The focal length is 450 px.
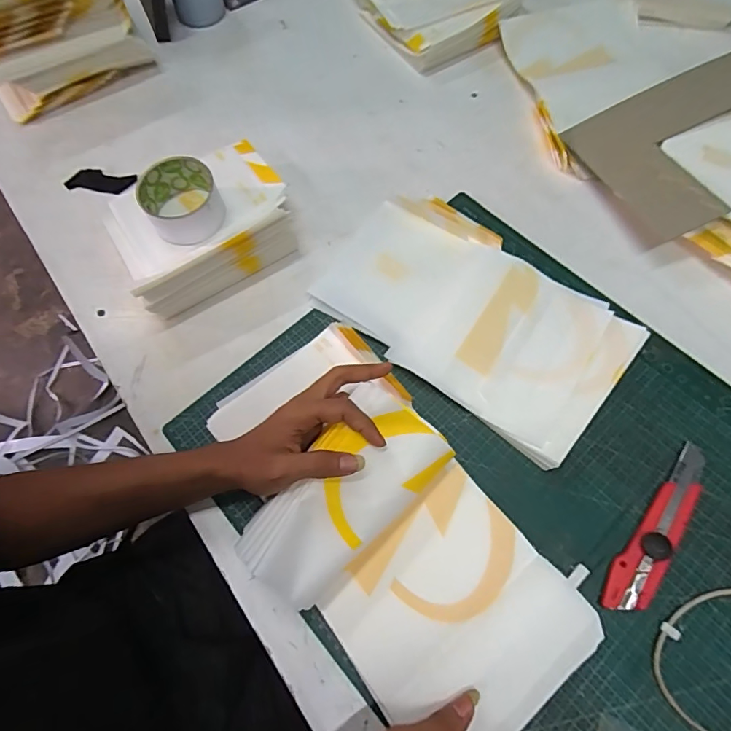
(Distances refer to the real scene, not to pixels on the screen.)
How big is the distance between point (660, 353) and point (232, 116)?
62.2cm

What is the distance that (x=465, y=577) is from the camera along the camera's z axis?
1.267ft

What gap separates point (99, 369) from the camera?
1232 mm

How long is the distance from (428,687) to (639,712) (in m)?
0.165

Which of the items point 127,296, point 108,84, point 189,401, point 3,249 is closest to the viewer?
point 189,401

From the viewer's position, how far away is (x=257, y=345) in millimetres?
486

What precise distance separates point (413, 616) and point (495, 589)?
0.233 feet

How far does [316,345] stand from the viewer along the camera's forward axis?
0.478m

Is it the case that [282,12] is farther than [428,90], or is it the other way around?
[282,12]

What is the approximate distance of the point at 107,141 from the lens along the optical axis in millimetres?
629

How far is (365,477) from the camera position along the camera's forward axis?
0.367 metres

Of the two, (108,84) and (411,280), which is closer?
(411,280)

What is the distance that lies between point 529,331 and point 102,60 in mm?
714

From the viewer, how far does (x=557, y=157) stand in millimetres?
592

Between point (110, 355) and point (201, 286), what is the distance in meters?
0.127

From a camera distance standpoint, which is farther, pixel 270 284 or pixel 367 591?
pixel 270 284

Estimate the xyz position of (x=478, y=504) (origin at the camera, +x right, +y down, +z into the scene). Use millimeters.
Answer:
(101, 125, 413)

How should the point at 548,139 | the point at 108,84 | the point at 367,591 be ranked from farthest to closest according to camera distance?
the point at 108,84
the point at 548,139
the point at 367,591

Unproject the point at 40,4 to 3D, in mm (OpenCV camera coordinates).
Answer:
(-432, -480, 579)

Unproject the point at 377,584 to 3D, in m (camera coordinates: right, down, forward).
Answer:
(0.009, 0.186, 0.385)

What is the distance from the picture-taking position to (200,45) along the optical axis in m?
0.728

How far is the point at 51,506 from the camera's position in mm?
376

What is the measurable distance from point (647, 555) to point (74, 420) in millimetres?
1231
